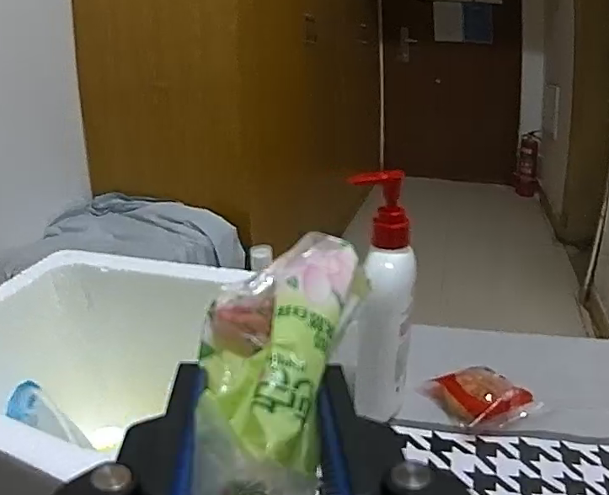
1. If you measured straight from the point at (325, 52) to the green crinkled plastic packet seen at (271, 389) with a ruler, what would you get? Measure in m. Digits only.
2.28
2. Depth difference? the point at (24, 187) vs. the green crinkled plastic packet seen at (271, 389). Measure in m. Digits only.
1.27
3. Is distance camera to the point at (136, 108) smaller than 1 m?
no
4. If I drew a straight line from the point at (471, 306) to the point at (24, 187), how long would it be? Measure in m. Digits only.
1.74
5. From where this photo was taken, how far away is the point at (582, 320)? Measure in m. Digits only.
1.92
6. Which is more close to camera, the point at (110, 295) or the point at (354, 52)?
point at (110, 295)
7. Need depth of the point at (471, 306) from the camera. Measure in m. Digits only.
2.08
